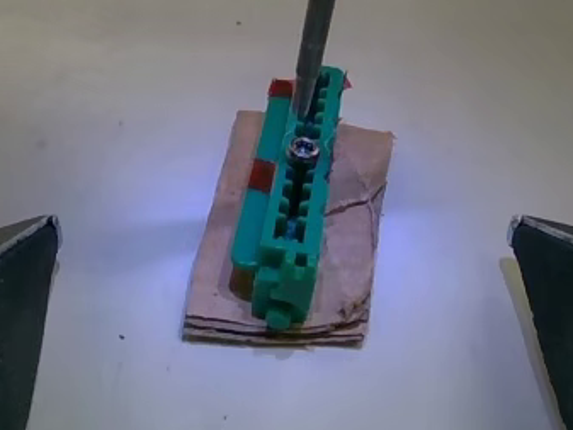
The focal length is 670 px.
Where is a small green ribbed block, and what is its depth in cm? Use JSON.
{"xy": [281, 220], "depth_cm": 8.9}
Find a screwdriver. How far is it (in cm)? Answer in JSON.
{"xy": [312, 53], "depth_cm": 9.8}
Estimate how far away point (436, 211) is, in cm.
11.6
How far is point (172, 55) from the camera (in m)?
0.15
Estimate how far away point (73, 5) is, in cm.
16.2
